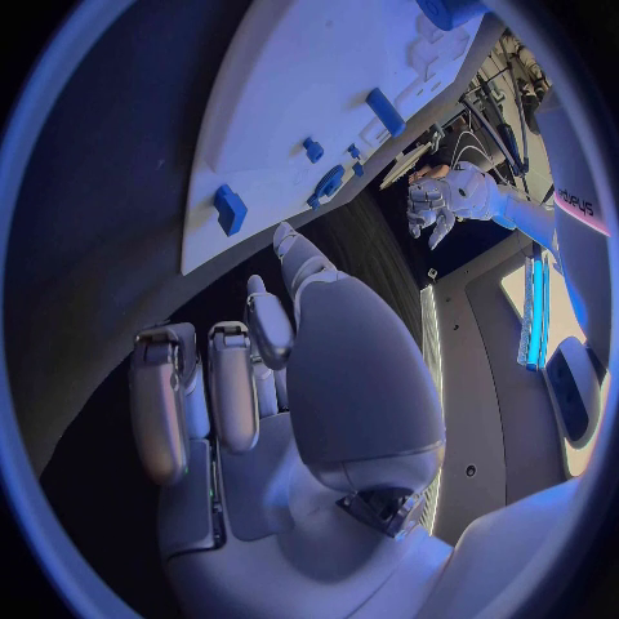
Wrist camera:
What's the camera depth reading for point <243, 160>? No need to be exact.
8 cm
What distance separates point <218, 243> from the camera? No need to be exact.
17 cm
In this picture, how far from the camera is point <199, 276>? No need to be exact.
20 cm
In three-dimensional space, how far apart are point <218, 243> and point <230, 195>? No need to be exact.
8 cm
